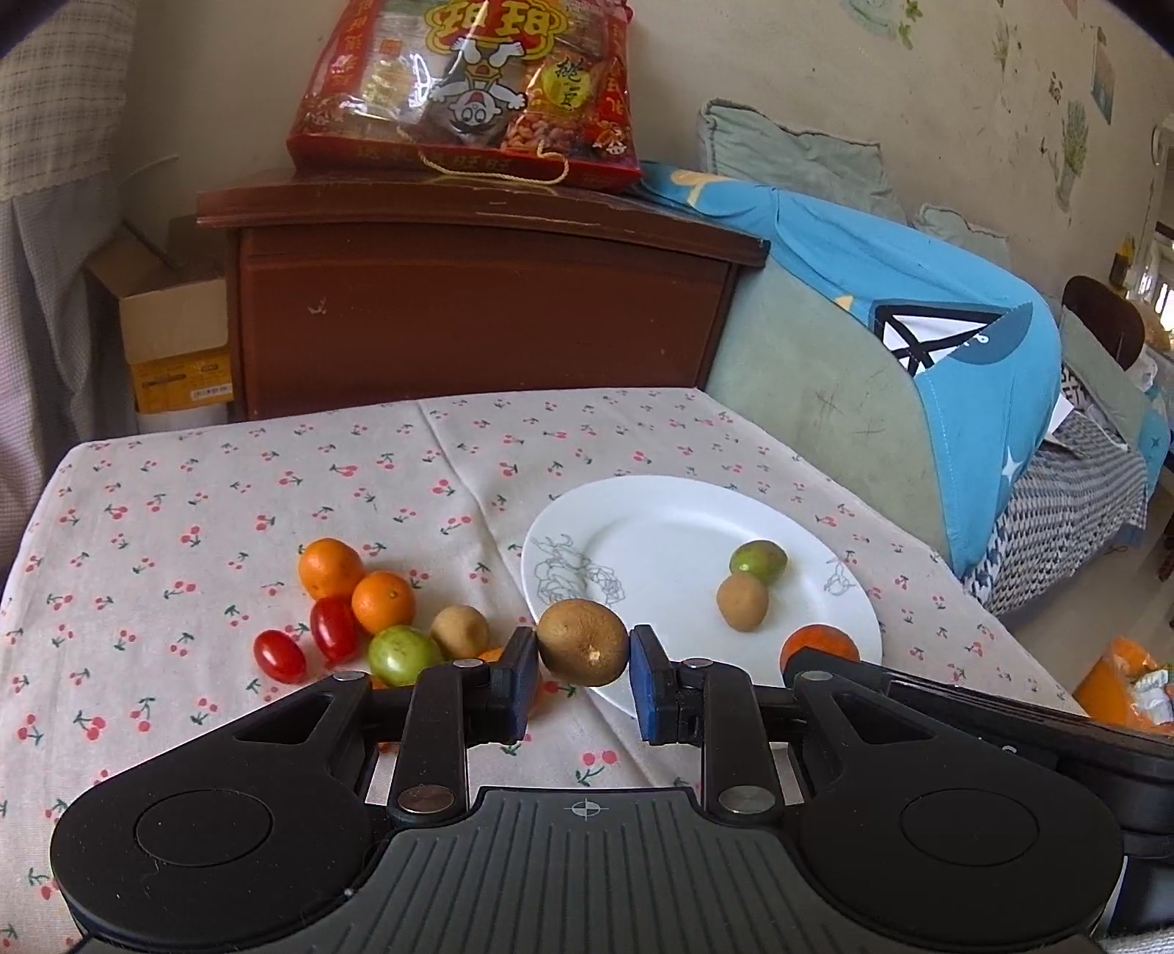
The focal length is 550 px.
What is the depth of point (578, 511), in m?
0.319
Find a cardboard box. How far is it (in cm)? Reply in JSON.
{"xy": [173, 296], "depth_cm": 38.2}
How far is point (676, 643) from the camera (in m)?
0.260
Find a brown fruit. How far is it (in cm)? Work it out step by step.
Pixel: (580, 634)
Edge pixels: (582, 599), (582, 685)
Size in pixels = 685 − 599 = 86 px
Real size ≈ 2.4 cm
Distance = focal length × real size / size in pixels = 550 × 2.4 / 86 = 15.3 cm
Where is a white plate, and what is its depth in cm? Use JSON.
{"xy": [646, 548], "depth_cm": 31.6}
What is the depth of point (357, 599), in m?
0.221
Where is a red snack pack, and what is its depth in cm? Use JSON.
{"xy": [462, 87], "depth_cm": 43.2}
